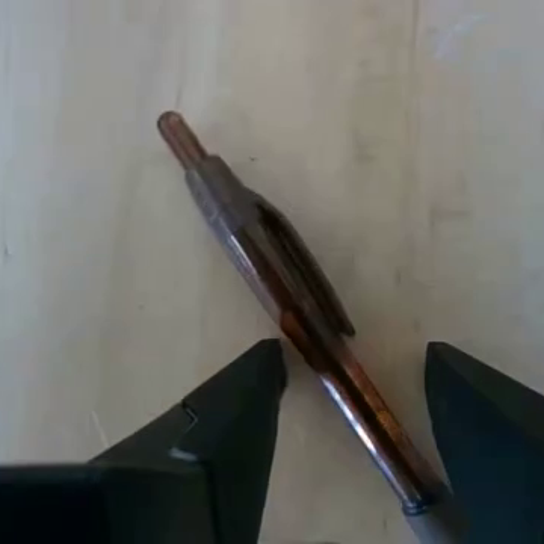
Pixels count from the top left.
In 3D, how far are the fingertips from the brown pen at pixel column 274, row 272 (mm)? -> 28 millimeters.
